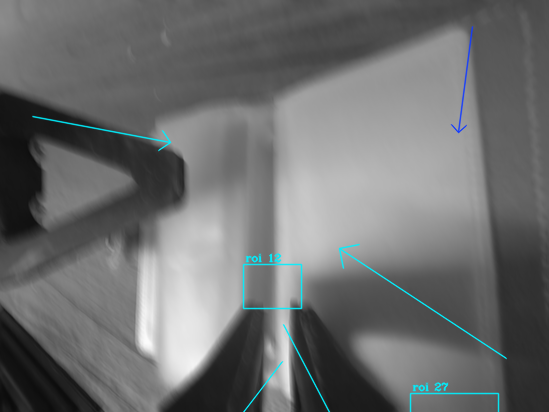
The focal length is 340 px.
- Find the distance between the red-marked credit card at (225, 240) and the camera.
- About 11.2 centimeters
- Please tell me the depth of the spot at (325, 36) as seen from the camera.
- About 11.6 centimeters
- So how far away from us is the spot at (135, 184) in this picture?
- About 9.4 centimeters
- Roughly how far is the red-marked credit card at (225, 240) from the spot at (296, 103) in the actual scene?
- About 5.0 centimeters
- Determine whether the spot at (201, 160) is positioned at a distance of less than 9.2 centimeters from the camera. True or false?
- False
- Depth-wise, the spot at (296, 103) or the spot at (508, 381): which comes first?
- The spot at (508, 381)
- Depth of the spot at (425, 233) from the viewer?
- About 7.8 centimeters
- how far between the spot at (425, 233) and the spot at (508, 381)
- About 3.5 centimeters
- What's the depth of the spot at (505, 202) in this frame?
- About 7.2 centimeters
